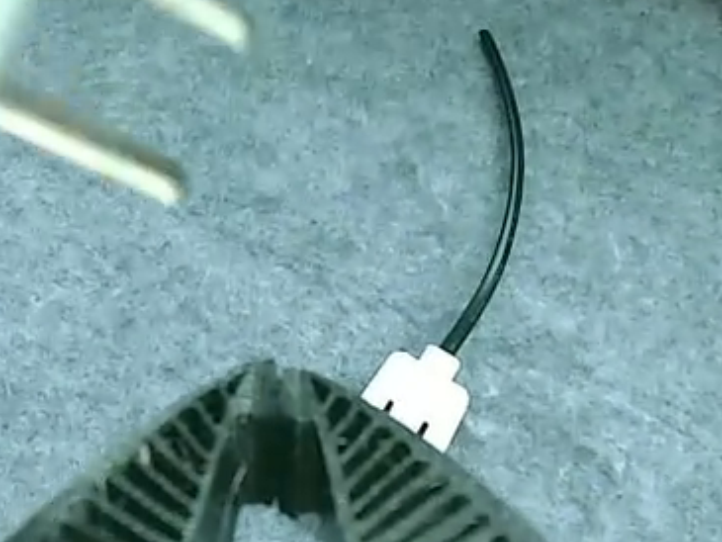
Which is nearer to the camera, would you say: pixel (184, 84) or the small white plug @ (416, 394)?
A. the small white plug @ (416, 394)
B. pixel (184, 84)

A

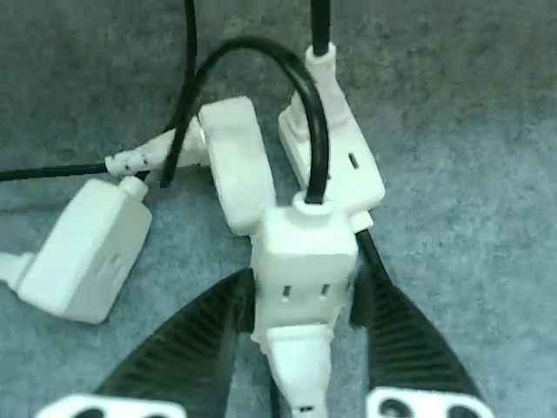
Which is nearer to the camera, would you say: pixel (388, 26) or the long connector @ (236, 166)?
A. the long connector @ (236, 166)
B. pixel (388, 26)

A

